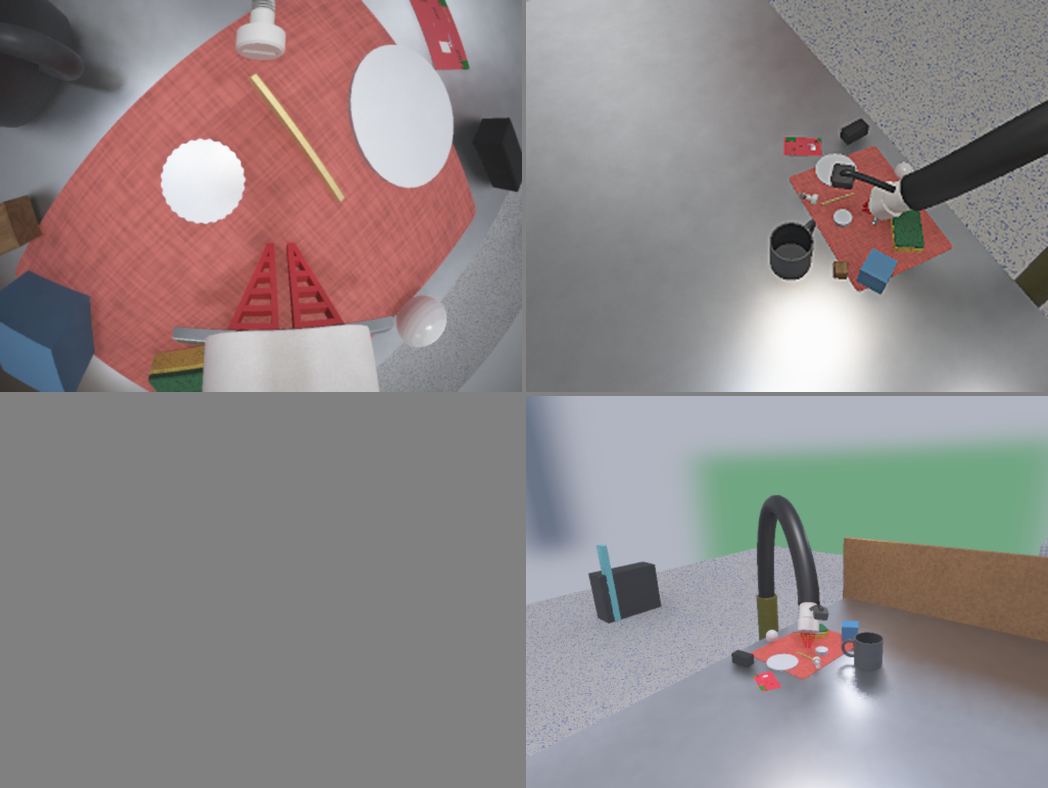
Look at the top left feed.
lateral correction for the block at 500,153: right
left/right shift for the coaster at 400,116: 73 mm right
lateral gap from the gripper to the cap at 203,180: 35 mm left
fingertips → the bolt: 101 mm
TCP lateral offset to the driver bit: 8 mm right
